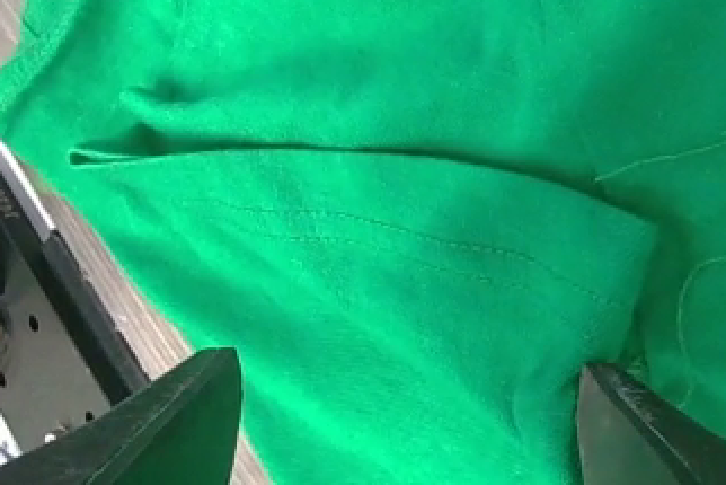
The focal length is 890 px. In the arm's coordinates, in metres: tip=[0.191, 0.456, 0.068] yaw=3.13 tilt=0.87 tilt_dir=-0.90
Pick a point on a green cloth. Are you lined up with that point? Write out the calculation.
Green cloth: pixel (494, 53)
Where the gripper would land if lowered straight down: (490, 339)
Offset right in the picture ≈ -0.001 m
Offset up in the picture ≈ 0.054 m
Picture right, in the arm's axes = (cos(yaw), sin(yaw)) = (cos(3.13), sin(3.13)) = (-1.000, 0.012)
Picture up, in the arm's axes = (-sin(yaw), cos(yaw)) = (-0.012, -1.000)
Move = offset right × picture right + offset up × picture up = -0.001 × (-1.000, 0.012) + 0.054 × (-0.012, -1.000) = (0.000, -0.054) m
New position = tip + move = (0.191, 0.456) + (0.000, -0.054) = (0.191, 0.402) m
Length of the move = √(0.000² + (-0.054)²) = 0.054 m
Lined up (within 0.02 m)? 0.054 ≥ 0.02, so no
